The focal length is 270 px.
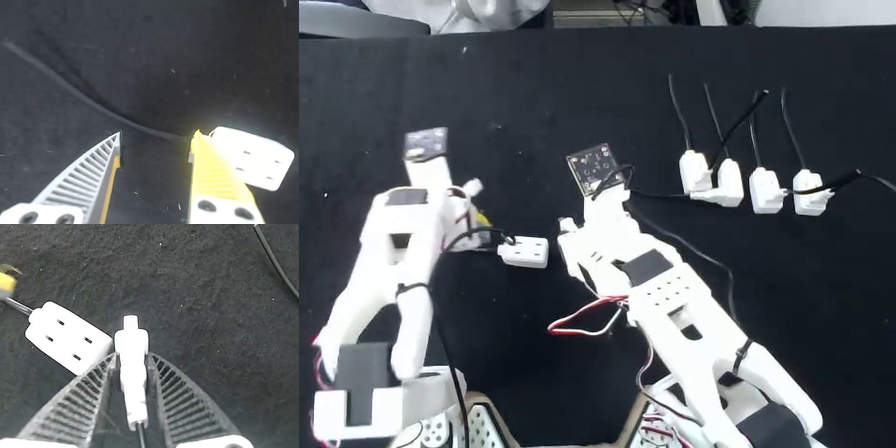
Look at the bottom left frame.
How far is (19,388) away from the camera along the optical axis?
0.597 ft

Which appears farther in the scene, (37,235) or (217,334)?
(37,235)

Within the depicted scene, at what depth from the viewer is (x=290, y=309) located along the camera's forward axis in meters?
0.170

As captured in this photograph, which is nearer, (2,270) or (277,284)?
(277,284)

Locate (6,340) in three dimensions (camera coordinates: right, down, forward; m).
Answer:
(-0.100, 0.003, 0.188)

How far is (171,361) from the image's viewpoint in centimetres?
17.3

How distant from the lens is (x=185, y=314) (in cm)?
17.7

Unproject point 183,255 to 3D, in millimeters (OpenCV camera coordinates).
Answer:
(24, -55, 183)

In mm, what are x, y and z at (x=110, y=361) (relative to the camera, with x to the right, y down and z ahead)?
(-18, 12, 124)

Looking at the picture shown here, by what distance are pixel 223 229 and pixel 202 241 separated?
1.7 cm

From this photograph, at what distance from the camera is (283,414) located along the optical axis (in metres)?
0.161

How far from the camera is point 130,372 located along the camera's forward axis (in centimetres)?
12.2

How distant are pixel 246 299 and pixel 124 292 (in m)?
0.080

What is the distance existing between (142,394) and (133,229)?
0.124 metres

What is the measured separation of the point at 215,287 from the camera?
177mm

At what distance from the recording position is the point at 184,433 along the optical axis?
0.282ft

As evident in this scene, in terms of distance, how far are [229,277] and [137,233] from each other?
71 mm

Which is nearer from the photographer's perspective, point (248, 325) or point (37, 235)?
point (248, 325)

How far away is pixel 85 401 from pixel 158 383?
30 mm

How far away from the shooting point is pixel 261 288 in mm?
173

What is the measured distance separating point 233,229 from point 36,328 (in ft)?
0.476
